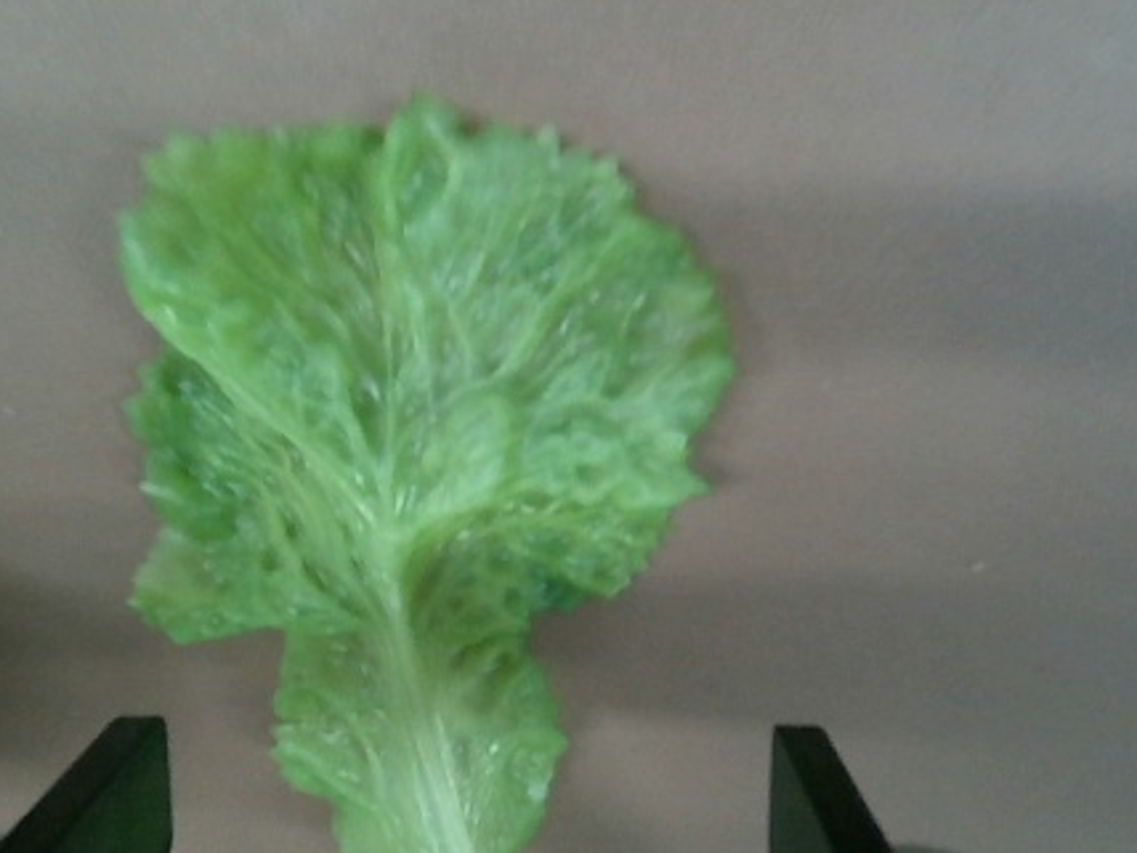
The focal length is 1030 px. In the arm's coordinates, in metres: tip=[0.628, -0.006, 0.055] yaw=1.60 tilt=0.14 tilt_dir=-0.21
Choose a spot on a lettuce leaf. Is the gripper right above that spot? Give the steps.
Lettuce leaf: at (413, 479)
Where the gripper would land: (497, 609)
Error right in the image ≈ -0.015 m
Error up in the image ≈ 0.031 m
Image right, in the arm's axes = (cos(yaw), sin(yaw)) = (cos(1.60), sin(1.60)) = (-0.029, 1.000)
Image up, in the arm's axes = (-sin(yaw), cos(yaw)) = (-1.000, -0.029)
Move = error right × image right + error up × image up = -0.015 × (-0.029, 1.000) + 0.031 × (-1.000, -0.029) = (-0.031, -0.016) m
New position = tip + move = (0.628, -0.006) + (-0.031, -0.016) = (0.597, -0.022) m
Distance to move = √((-0.031)² + (-0.016)²) = 0.035 m
Lined up (within 0.02 m)? 0.035 ≥ 0.02, so no
